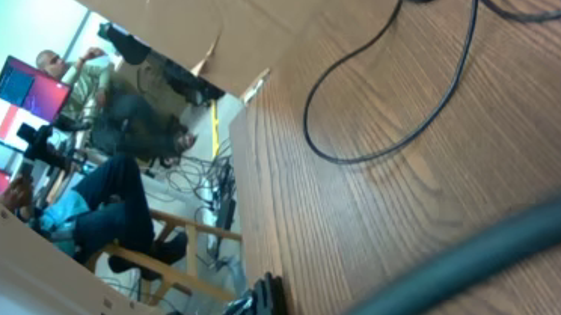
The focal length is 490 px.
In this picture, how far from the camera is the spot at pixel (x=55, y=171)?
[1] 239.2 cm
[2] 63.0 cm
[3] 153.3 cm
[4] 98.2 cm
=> 1
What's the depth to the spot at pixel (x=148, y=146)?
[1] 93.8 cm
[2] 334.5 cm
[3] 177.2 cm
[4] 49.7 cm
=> 2
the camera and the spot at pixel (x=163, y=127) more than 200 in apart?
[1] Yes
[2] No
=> 2
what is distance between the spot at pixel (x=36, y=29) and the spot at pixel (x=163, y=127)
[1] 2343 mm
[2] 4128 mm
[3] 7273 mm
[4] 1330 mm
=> 4
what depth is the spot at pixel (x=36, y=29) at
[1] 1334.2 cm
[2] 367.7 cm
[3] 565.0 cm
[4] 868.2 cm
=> 2
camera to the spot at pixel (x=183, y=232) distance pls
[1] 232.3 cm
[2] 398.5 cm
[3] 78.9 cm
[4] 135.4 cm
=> 1
